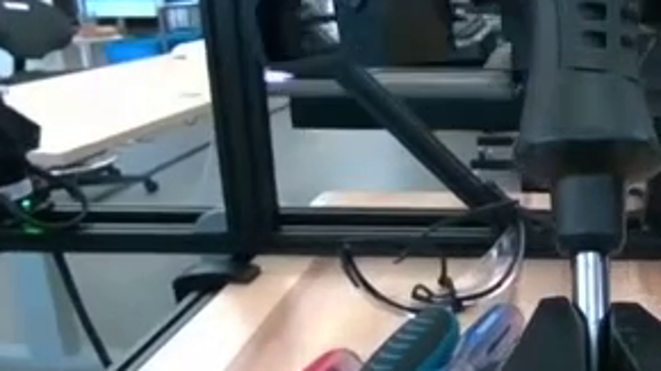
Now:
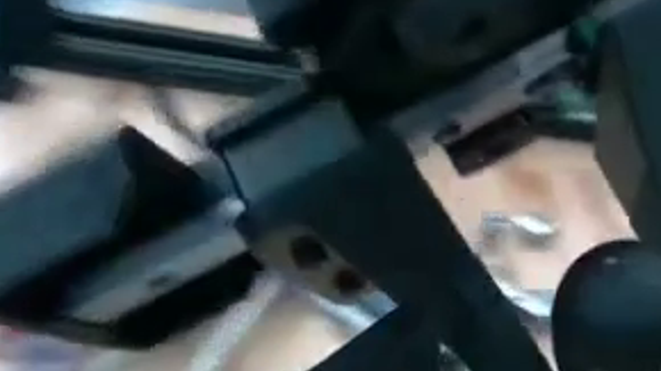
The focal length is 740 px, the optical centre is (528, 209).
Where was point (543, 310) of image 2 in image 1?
out of view
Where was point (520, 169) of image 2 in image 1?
out of view
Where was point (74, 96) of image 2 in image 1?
[292, 273]
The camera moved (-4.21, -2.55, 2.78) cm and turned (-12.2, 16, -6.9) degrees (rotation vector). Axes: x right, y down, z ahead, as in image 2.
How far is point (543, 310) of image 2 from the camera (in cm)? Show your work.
Match in image 1: out of view, so can't triangulate
Depth ≈ 37.8 cm
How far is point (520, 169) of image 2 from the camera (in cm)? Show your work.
Match in image 1: out of view, so can't triangulate
Depth ≈ 54.2 cm
